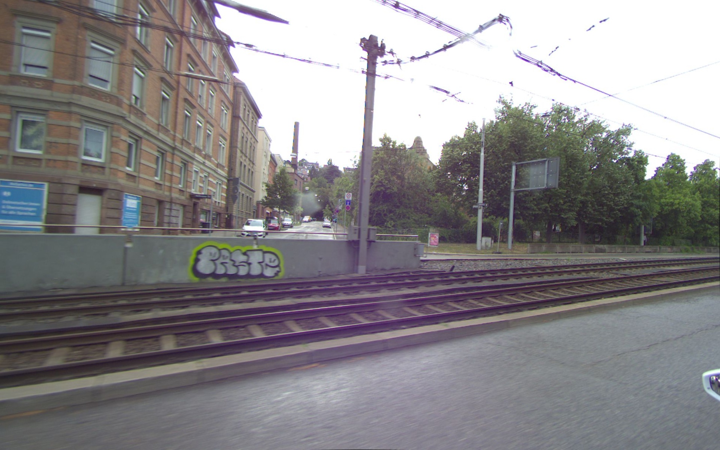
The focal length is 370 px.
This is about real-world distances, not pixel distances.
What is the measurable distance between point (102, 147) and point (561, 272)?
21.1m

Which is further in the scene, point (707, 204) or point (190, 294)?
point (707, 204)

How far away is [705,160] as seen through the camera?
5496 centimetres

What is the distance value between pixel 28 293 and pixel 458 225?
3520 centimetres

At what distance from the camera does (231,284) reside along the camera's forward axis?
9.34m

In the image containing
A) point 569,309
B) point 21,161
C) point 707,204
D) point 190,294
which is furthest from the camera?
point 707,204

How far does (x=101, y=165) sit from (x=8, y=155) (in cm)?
337

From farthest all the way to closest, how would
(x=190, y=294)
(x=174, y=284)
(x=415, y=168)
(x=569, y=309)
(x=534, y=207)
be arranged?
(x=415, y=168), (x=534, y=207), (x=174, y=284), (x=190, y=294), (x=569, y=309)

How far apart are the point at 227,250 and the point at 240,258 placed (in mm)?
443

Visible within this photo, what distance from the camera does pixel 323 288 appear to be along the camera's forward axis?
9.01 meters

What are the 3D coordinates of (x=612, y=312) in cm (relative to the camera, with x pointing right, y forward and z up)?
(465, 689, -152)

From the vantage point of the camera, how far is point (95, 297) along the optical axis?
25.9 ft

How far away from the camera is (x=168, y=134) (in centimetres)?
2445

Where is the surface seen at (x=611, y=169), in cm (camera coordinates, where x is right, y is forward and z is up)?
(2581, 3824, 582)

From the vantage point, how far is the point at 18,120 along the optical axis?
16.6 meters

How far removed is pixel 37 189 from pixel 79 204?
62.9 inches

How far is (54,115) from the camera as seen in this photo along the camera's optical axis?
16738mm

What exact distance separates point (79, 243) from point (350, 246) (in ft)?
25.2

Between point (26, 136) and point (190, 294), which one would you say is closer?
point (190, 294)

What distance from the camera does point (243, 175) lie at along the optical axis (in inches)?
1826

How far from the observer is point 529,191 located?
33.3 meters

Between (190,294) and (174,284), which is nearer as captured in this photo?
(190,294)

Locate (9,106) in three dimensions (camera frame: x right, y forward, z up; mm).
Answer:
(-15638, 16353, 5152)
